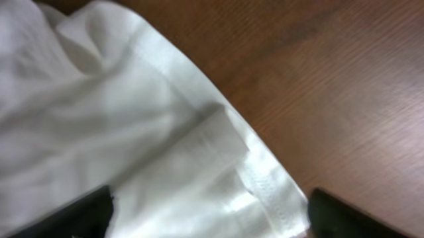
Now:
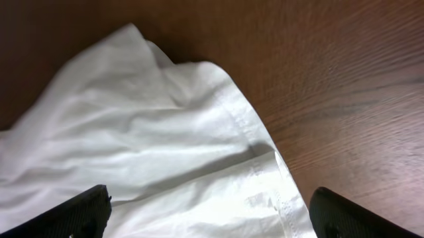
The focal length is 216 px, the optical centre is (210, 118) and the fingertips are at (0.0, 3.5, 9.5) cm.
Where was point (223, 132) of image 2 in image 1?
[158, 99]
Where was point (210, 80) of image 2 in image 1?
[119, 30]
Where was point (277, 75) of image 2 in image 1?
[204, 5]
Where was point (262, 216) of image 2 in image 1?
[237, 208]
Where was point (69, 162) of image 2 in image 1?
out of view
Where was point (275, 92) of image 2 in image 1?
[208, 28]
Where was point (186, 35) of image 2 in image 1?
out of view
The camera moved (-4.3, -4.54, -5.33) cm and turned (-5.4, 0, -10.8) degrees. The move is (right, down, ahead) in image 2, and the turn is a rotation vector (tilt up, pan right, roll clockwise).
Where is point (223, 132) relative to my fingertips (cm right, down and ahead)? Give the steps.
In image 1: (158, 99)
Lens distortion: small
Corrected for the turn = (158, 99) rotated by (5.4, 0, 10.8) degrees = (164, 69)
Parallax in y = 69 − 132 = -63 px
Pixels from centre = 69 − 118 = -49 px
Depth = (focal length × move down − pixels from centre × move ahead) ÷ parallax = (216 × (-4.54) − (-49) × (-5.33)) ÷ (-63) = (-980.64 − 261.17) ÷ (-63) = -1241.81 ÷ (-63) = 19.7 cm
Right of the camera = (x − centre x) × depth ÷ focal length = (223 − 210) × 19.7 ÷ 216 = 1.2 cm
Down from the camera = (y − centre y) × depth ÷ focal length = (132 − 118) × 19.7 ÷ 216 = 1.3 cm
From the fingertips = (right, down, depth) − fingertips = (1.2, 1.3, 19.7) − (0.0, 3.5, 9.5) = (1.2, -2.2, 10.2) cm
Between the fingers? no
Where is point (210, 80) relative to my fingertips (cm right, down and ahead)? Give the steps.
In image 1: (119, 30)
Lens distortion: small
Corrected for the turn = (119, 30) rotated by (5.4, 0, 10.8) degrees = (136, -11)
Parallax in y = -11 − 80 = -91 px
Pixels from centre = -11 − 118 = -129 px
Depth = (focal length × move down − pixels from centre × move ahead) ÷ parallax = (216 × (-4.54) − (-129) × (-5.33)) ÷ (-91) = (-980.64 − 687.57) ÷ (-91) = -1668.21 ÷ (-91) = 18.3 cm
Right of the camera = (x − centre x) × depth ÷ focal length = (210 − 210) × 18.3 ÷ 216 = 0.0 cm
Down from the camera = (y − centre y) × depth ÷ focal length = (80 − 118) × 18.3 ÷ 216 = -3.2 cm
From the fingertips = (right, down, depth) − fingertips = (0.0, -3.2, 18.3) − (0.0, 3.5, 9.5) = (0.0, -6.7, 8.8) cm
Between the fingers? no
